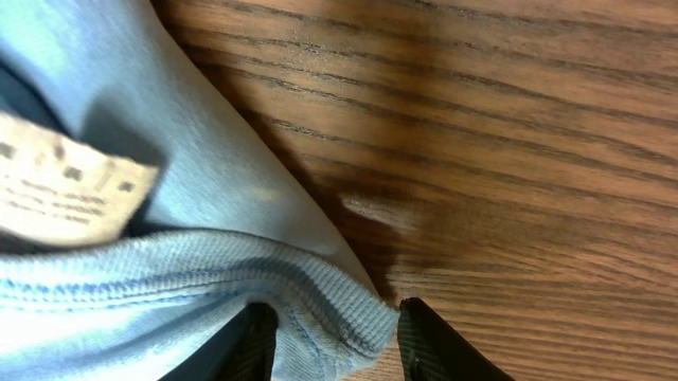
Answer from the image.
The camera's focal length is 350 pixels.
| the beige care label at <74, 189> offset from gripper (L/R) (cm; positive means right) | -6.6 |
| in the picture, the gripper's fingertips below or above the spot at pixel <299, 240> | below |
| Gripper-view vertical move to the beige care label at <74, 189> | up |
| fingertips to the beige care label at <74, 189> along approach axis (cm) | 0.6 |
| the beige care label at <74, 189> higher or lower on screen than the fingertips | higher |
